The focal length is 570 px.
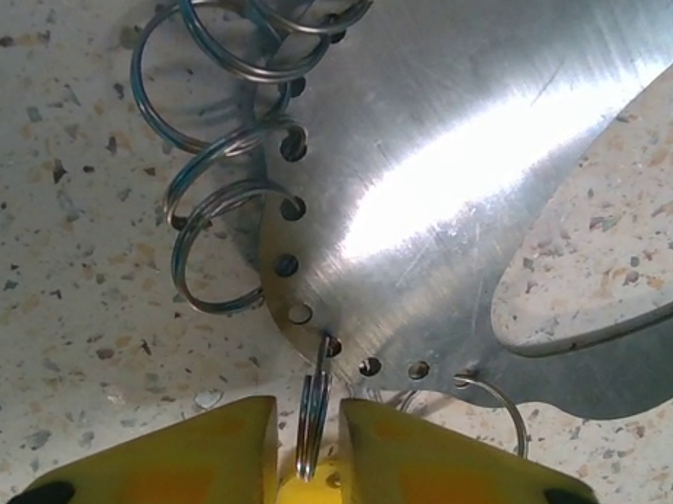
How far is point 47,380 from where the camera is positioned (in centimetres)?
9.4

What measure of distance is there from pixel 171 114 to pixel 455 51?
0.05 meters

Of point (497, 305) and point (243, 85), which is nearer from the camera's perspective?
point (243, 85)

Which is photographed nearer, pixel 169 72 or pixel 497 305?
pixel 169 72

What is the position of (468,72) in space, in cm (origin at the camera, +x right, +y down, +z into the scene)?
(2.1, -2.9, 9.1)

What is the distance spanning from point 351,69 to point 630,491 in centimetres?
11.7

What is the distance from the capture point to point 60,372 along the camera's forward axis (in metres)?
0.09

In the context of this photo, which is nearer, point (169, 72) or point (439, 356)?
point (169, 72)

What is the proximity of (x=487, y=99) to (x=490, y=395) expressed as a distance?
58mm

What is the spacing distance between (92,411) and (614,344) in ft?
0.33

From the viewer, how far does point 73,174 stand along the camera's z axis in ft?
0.27

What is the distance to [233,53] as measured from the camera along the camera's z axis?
8.2 centimetres

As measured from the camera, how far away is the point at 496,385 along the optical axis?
0.12 metres

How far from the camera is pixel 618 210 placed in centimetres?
10.8

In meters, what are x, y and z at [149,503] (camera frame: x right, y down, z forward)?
(-0.021, 0.028, 0.063)

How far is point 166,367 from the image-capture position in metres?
0.10

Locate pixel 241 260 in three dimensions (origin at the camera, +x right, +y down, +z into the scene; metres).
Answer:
(-0.016, 0.001, 0.094)

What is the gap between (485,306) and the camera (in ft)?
0.35

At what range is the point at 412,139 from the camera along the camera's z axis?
0.09 metres

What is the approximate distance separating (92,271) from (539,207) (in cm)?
7.8

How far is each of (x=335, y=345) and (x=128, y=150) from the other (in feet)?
0.16
